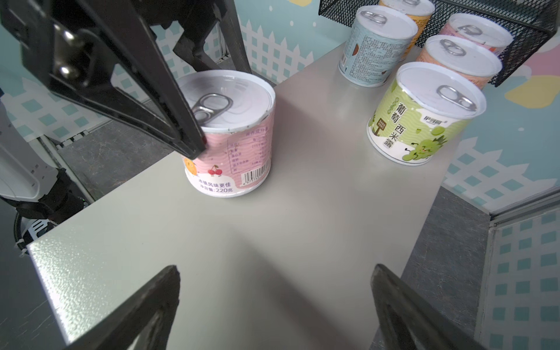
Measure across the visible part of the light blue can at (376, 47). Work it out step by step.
True size ≈ 6.8 cm
Opposite edges: (349, 37), (401, 56)
Size in the image = √((401 - 349)² + (56 - 37)²) = 55 px
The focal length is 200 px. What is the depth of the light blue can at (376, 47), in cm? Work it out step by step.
Depth = focal length · true size / size in the image = 200 · 6.8 / 55 = 24.7 cm
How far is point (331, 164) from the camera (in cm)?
19.7
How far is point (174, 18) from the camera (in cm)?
12.4
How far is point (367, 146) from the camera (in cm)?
21.4
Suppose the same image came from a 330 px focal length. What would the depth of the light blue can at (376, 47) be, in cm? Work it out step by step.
Depth = focal length · true size / size in the image = 330 · 6.8 / 55 = 40.8 cm
